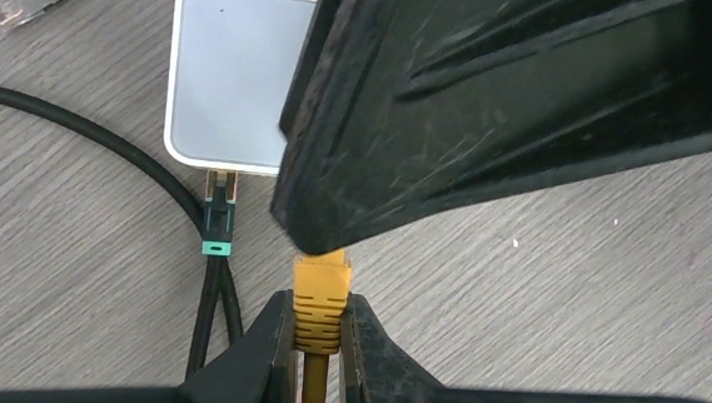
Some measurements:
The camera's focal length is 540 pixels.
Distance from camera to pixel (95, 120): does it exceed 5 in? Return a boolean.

true

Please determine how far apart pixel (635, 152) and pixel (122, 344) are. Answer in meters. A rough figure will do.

0.20 m

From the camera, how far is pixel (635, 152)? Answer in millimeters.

86 mm

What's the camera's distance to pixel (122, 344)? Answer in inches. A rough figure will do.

9 in

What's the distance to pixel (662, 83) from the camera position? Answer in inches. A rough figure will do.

4 in

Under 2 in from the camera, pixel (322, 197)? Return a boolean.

false

